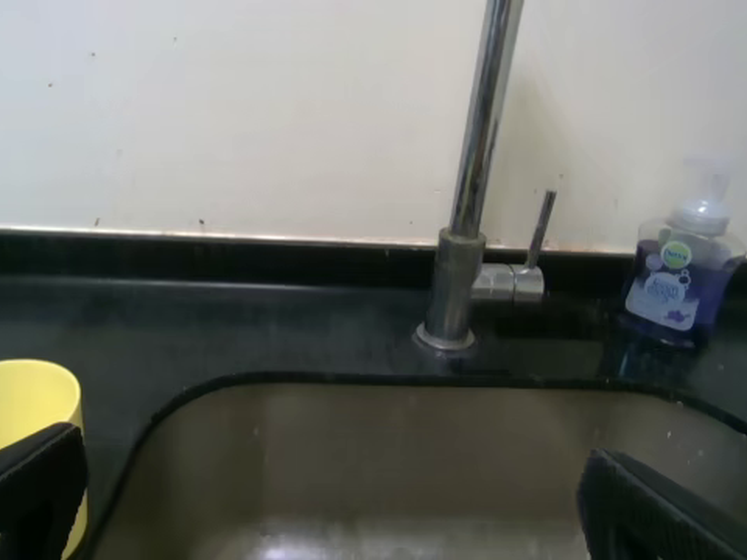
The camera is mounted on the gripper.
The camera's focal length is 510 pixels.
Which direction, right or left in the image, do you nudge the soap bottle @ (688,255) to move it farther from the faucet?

right

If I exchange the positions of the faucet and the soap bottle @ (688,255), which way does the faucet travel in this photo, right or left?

right

